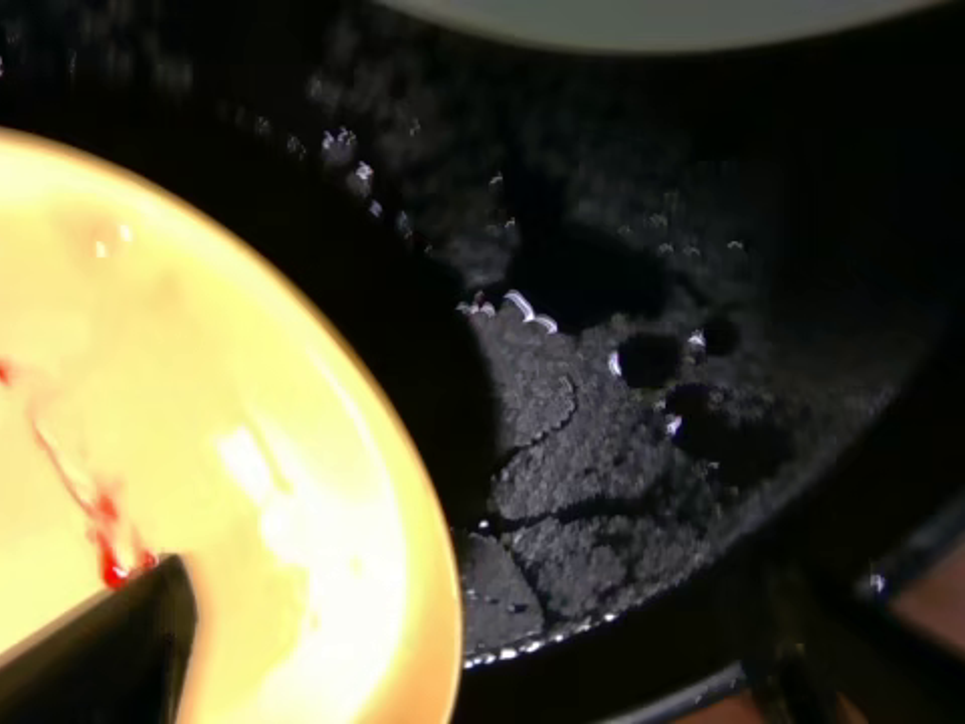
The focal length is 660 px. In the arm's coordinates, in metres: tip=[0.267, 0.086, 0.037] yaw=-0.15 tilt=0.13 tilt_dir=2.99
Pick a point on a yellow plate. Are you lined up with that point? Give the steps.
Yellow plate: pixel (1, 250)
Where the gripper would land: (473, 431)
Error right in the picture ≈ -0.091 m
Error up in the picture ≈ 0.038 m
Picture right, in the arm's axes = (cos(yaw), sin(yaw)) = (cos(-0.15), sin(-0.15)) = (0.989, -0.149)
Picture up, in the arm's axes = (-sin(yaw), cos(yaw)) = (0.149, 0.989)
Move = error right * picture right + error up * picture up = -0.091 * (0.989, -0.149) + 0.038 * (0.149, 0.989) = (-0.084, 0.051) m
New position = tip + move = (0.267, 0.086) + (-0.084, 0.051) = (0.183, 0.137) m
Length of the move = sqrt((-0.084)^2 + 0.051^2) = 0.098 m
Lined up (within 0.02 m)? 0.098 >= 0.02, so no
